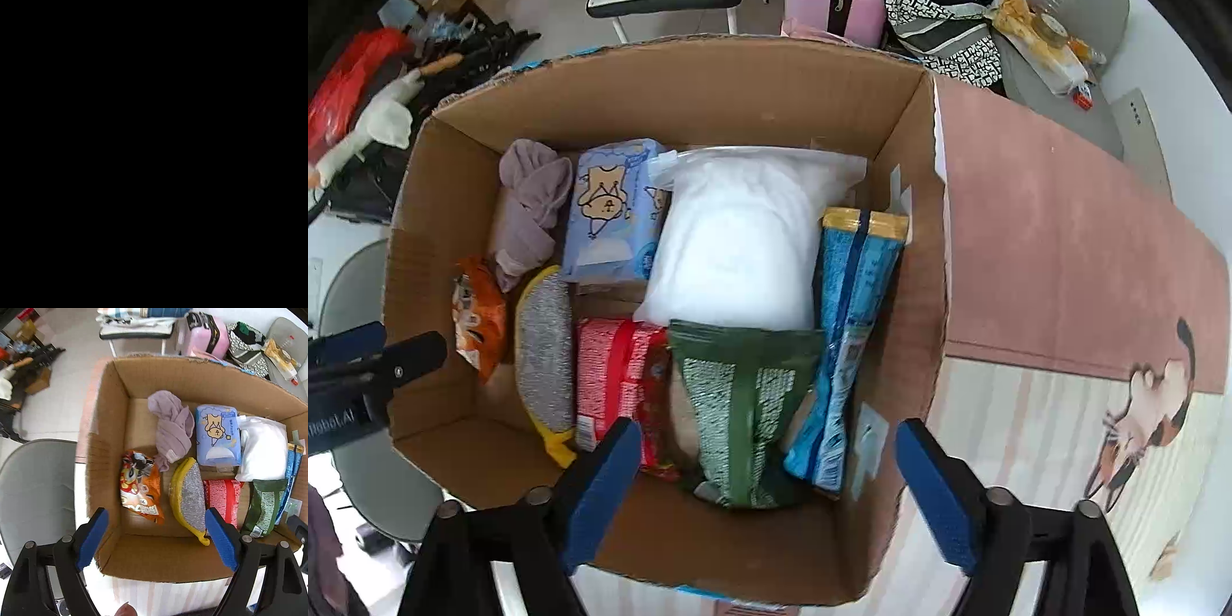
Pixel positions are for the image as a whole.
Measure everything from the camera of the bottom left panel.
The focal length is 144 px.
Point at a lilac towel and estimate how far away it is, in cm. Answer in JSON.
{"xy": [171, 426], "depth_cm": 19.4}
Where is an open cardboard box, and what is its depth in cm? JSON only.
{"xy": [112, 386], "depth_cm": 15.6}
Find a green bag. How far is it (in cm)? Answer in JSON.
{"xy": [265, 507], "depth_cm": 17.9}
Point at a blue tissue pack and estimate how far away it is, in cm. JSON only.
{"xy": [218, 433], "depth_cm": 20.7}
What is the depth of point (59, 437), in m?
0.964
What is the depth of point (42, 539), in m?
0.189
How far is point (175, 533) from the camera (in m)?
0.232
